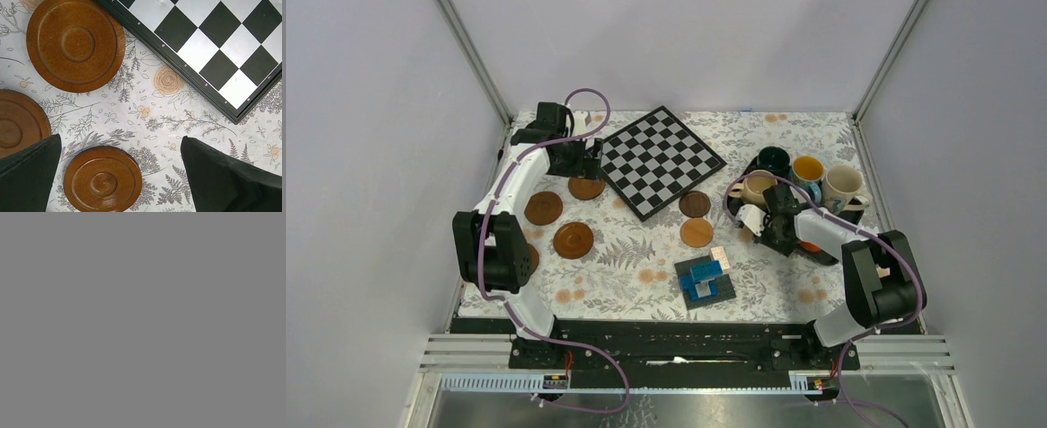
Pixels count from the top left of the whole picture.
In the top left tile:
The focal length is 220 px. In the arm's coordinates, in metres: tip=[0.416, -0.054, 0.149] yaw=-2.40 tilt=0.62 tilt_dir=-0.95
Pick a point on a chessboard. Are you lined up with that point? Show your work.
Chessboard: pixel (232, 36)
Where the gripper would land if it went straight down: (112, 102)
Offset right in the picture ≈ 0.135 m
Offset up in the picture ≈ 0.080 m
Picture right, in the arm's axes = (cos(yaw), sin(yaw)) = (cos(-2.40), sin(-2.40)) = (-0.737, -0.675)
Picture up, in the arm's axes = (-sin(yaw), cos(yaw)) = (0.675, -0.737)
Move = offset right × picture right + offset up × picture up = 0.135 × (-0.737, -0.675) + 0.080 × (0.675, -0.737) = (-0.045, -0.150) m
Target = tip + move = (0.416, -0.054) + (-0.045, -0.150) = (0.371, -0.204) m
Distance to move = √((-0.045)² + (-0.150)²) = 0.157 m
Lined up (within 0.02 m)? 0.157 ≥ 0.02, so no
